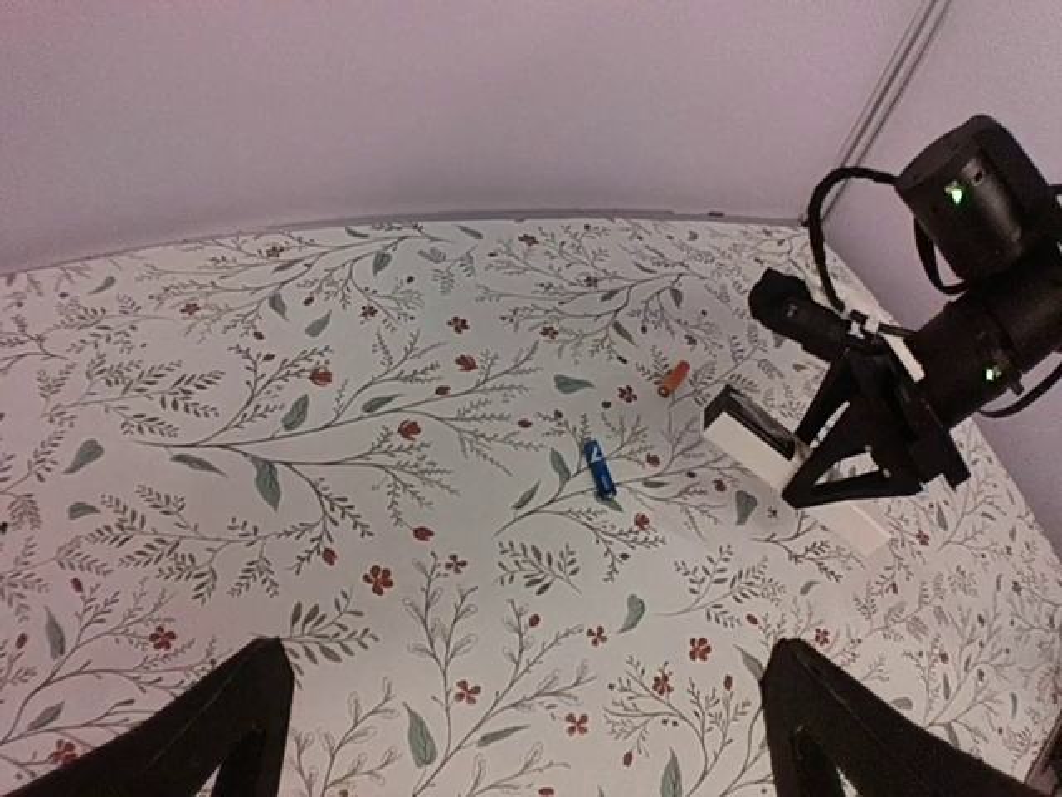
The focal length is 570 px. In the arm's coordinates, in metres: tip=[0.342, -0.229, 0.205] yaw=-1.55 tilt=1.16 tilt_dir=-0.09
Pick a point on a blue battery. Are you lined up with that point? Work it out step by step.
Blue battery: at (591, 449)
Where the gripper would land if lowered vertically: (422, 750)
Error right in the picture ~ 0.095 m
Error up in the picture ~ 0.198 m
Picture right, in the arm's axes = (cos(yaw), sin(yaw)) = (cos(-1.55), sin(-1.55)) = (0.021, -1.000)
Picture up, in the arm's axes = (-sin(yaw), cos(yaw)) = (1.000, 0.021)
Move = error right * picture right + error up * picture up = 0.095 * (0.021, -1.000) + 0.198 * (1.000, 0.021) = (0.200, -0.091) m
New position = tip + move = (0.342, -0.229) + (0.200, -0.091) = (0.542, -0.320) m
Length of the move = sqrt(0.200**2 + (-0.091)**2) = 0.220 m
Lined up (within 0.02 m)? 0.220 >= 0.02, so no
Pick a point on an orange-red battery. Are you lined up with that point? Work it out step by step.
Orange-red battery: at (681, 372)
Where the gripper would land if lowered vertically: (422, 750)
Error right in the picture ~ 0.181 m
Error up in the picture ~ 0.288 m
Picture right, in the arm's axes = (cos(yaw), sin(yaw)) = (cos(-1.55), sin(-1.55)) = (0.021, -1.000)
Picture up, in the arm's axes = (-sin(yaw), cos(yaw)) = (1.000, 0.021)
Move = error right * picture right + error up * picture up = 0.181 * (0.021, -1.000) + 0.288 * (1.000, 0.021) = (0.292, -0.175) m
New position = tip + move = (0.342, -0.229) + (0.292, -0.175) = (0.634, -0.404) m
Length of the move = sqrt(0.292**2 + (-0.175)**2) = 0.340 m
Lined up (within 0.02 m)? 0.340 >= 0.02, so no
